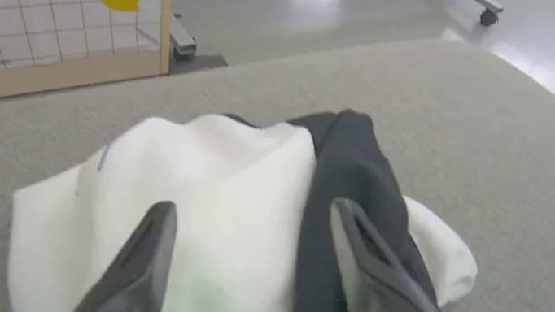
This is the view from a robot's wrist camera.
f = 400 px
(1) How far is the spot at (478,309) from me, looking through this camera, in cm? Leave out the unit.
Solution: 22.9
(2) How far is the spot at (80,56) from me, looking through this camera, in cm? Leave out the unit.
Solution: 76.2
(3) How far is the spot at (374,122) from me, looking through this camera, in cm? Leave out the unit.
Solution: 33.5
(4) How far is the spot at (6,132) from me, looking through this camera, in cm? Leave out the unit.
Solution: 24.2
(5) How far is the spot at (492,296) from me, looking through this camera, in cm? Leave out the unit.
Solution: 23.8
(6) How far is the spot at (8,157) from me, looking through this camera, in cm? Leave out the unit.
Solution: 22.6
